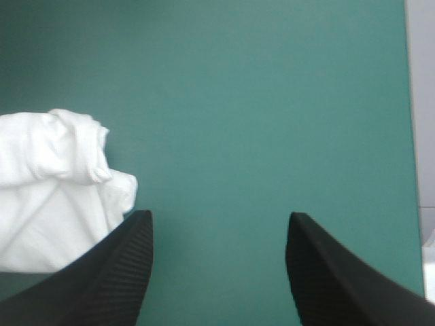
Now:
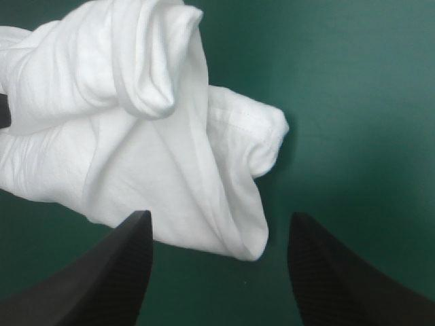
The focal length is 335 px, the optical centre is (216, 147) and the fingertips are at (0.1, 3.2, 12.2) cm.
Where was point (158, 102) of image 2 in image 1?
[105, 176]
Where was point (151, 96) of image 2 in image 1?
[101, 173]
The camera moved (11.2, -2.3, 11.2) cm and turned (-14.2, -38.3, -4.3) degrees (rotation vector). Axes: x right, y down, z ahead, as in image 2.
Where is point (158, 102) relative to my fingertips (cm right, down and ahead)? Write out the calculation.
Match in image 1: (105, 176)
Lens distortion: small
Corrected for the turn = (105, 176) rotated by (14.2, 38.3, 4.3) degrees = (340, 89)
Parallax in x = 340 − 158 = 182 px
Pixels from centre = 340 − 216 = 124 px
Depth = (focal length × move right − pixels from centre × move ahead) ÷ parallax = (335 × 11.2 − 124 × 11.2) ÷ 182 = (3752 − 1388.8) ÷ 182 = 2363.2 ÷ 182 = 13.0 cm
Right of the camera = (x − centre x) × depth ÷ focal length = (158 − 216) × 13.0 ÷ 335 = -2.3 cm
Down from the camera = (y − centre y) × depth ÷ focal length = (102 − 147) × 13.0 ÷ 335 = -1.7 cm
Offset = (right, down, depth) − fingertips = (-2.3, -1.7, 13.0) − (0.1, 3.2, 12.2) = (-2.4, -4.9, 0.8) cm
Between the fingers? no
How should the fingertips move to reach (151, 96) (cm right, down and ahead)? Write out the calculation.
Match in image 1: (101, 173)
Lens distortion: small
Corrected for the turn = (101, 173) rotated by (14.2, 38.3, 4.3) degrees = (336, 86)
Parallax in x = 336 − 151 = 185 px
Pixels from centre = 336 − 216 = 120 px
Depth = (focal length × move right − pixels from centre × move ahead) ÷ parallax = (335 × 11.2 − 120 × 11.2) ÷ 185 = (3752 − 1344) ÷ 185 = 2408 ÷ 185 = 13.0 cm
Right of the camera = (x − centre x) × depth ÷ focal length = (151 − 216) × 13.0 ÷ 335 = -2.5 cm
Down from the camera = (y − centre y) × depth ÷ focal length = (96 − 147) × 13.0 ÷ 335 = -2.0 cm
Offset = (right, down, depth) − fingertips = (-2.5, -2.0, 13.0) − (0.1, 3.2, 12.2) = (-2.6, -5.2, 0.8) cm
Between the fingers? no
